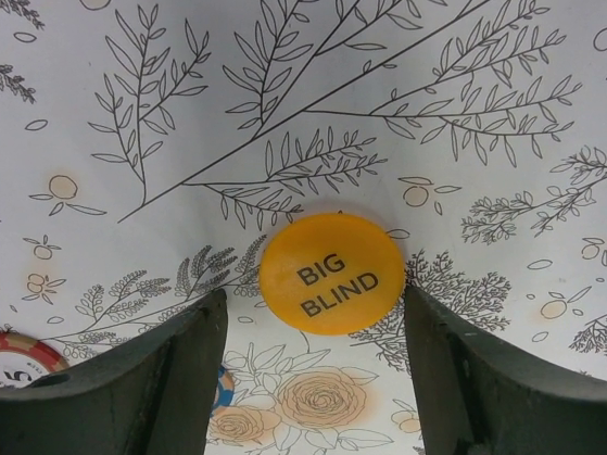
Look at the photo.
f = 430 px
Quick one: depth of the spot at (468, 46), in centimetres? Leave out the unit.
10.8
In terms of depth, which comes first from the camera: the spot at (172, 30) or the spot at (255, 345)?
spot at (172, 30)
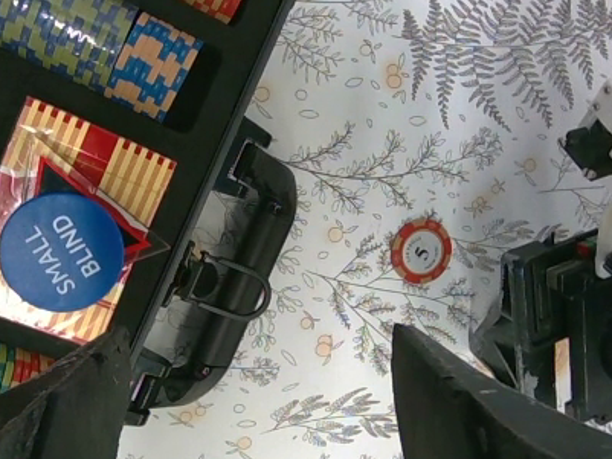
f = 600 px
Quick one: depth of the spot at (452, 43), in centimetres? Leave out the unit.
35.9
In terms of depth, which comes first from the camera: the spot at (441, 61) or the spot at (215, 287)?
spot at (215, 287)
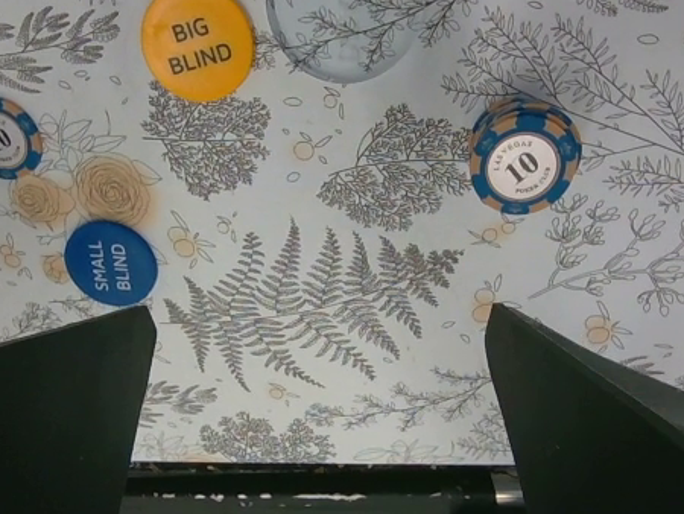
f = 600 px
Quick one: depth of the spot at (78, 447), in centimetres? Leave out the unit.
12.1
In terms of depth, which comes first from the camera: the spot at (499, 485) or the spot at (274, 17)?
spot at (274, 17)
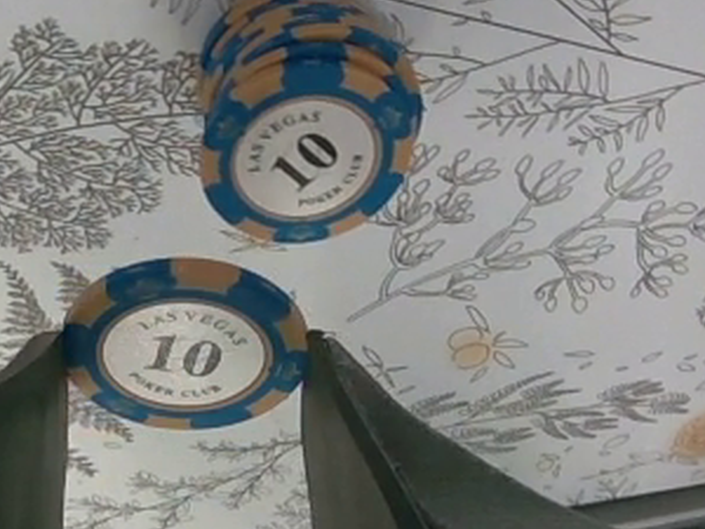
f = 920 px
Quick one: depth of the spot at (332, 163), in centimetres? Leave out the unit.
17.3
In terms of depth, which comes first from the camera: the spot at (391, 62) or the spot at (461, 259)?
spot at (391, 62)
